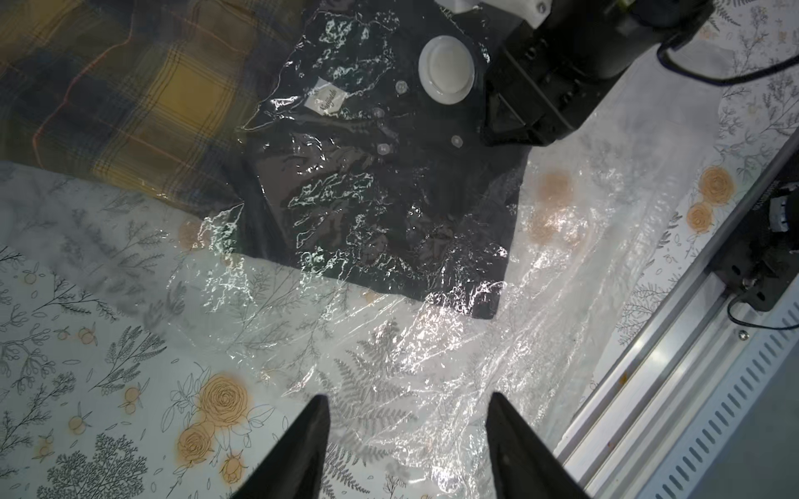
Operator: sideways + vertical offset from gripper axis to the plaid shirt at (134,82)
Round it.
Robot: 21 centimeters left, 10 centimeters up
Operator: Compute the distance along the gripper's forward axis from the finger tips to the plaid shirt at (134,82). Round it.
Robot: about 19 centimeters
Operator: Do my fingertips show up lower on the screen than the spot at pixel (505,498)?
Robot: no
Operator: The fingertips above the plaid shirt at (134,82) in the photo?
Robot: no
